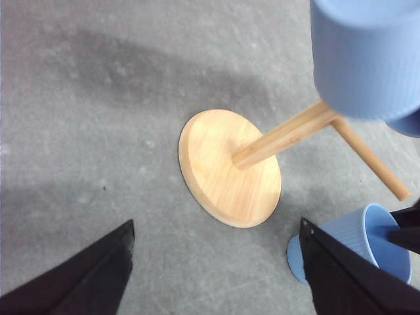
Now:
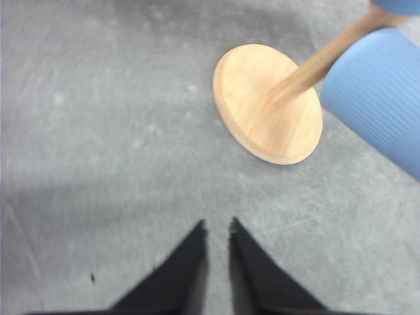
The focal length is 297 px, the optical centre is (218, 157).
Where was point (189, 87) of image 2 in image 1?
[146, 142]
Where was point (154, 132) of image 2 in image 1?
[104, 188]
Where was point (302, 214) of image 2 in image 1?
[251, 275]
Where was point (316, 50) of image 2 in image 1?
[273, 112]
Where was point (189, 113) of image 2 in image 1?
[144, 168]
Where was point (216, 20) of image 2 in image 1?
[180, 79]
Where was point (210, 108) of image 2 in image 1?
[166, 164]
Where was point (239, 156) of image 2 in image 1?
[192, 213]
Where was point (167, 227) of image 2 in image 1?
hidden
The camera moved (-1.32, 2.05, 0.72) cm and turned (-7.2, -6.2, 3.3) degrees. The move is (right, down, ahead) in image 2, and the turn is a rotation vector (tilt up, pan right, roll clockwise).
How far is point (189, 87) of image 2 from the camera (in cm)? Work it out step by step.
Match in image 1: (146, 142)
Lens distortion: small
With the camera's turn undone = (146, 142) rotated by (7.2, 6.2, -3.3) degrees = (177, 108)
Disparity in y = 108 − 87 = 21 px
Pixels from centre = 108 − 157 = -49 px
Depth = (focal length × move down − pixels from centre × move ahead) ÷ disparity = (297 × 2.05 − (-49) × 0.72) ÷ 21 = (608.85 − (-35.28)) ÷ 21 = 644.13 ÷ 21 = 30.7 cm
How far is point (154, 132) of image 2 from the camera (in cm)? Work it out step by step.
Match in image 1: (104, 188)
Lens distortion: small
With the camera's turn undone = (104, 188) rotated by (7.2, 6.2, -3.3) degrees = (141, 155)
Disparity in y = 155 − 132 = 23 px
Pixels from centre = 155 − 157 = -2 px
Depth = (focal length × move down − pixels from centre × move ahead) ÷ disparity = (297 × 2.05 − (-2) × 0.72) ÷ 23 = (608.85 − (-1.44)) ÷ 23 = 610.29 ÷ 23 = 26.5 cm
